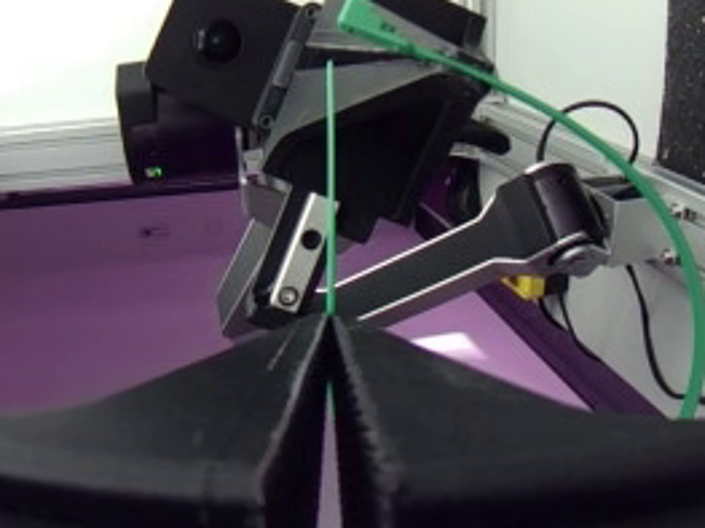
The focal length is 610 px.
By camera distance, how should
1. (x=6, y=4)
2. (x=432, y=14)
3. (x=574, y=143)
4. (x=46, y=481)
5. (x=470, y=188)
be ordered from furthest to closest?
(x=470, y=188)
(x=6, y=4)
(x=574, y=143)
(x=432, y=14)
(x=46, y=481)

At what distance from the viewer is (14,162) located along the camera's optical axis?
67.8 cm

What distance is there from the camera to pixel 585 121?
23.91 inches

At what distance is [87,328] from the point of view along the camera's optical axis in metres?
2.36

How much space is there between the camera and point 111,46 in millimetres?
686

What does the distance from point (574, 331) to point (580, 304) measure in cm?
3.8

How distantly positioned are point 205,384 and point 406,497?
0.109 ft

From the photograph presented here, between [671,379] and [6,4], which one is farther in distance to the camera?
[6,4]

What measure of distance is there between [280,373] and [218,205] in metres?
3.02

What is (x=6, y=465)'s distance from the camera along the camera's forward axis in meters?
0.04

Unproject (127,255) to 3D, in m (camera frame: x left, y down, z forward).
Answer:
(1.138, -0.018, 2.955)

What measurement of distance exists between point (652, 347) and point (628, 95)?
24.7 cm

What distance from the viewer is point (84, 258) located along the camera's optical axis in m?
2.90

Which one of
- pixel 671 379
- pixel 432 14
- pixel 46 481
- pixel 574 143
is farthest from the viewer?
pixel 574 143

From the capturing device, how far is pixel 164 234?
2.97m

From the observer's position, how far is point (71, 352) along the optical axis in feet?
7.25

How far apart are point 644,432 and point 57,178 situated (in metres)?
0.78

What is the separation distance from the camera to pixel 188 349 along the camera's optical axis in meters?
2.29

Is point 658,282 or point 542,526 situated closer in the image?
point 542,526

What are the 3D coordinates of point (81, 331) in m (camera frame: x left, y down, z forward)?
(1.109, 0.306, 2.345)

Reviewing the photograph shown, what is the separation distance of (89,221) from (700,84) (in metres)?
2.90

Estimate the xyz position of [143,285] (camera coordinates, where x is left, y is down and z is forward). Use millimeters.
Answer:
(955, 117, 2694)

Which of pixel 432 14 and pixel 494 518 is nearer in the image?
pixel 494 518
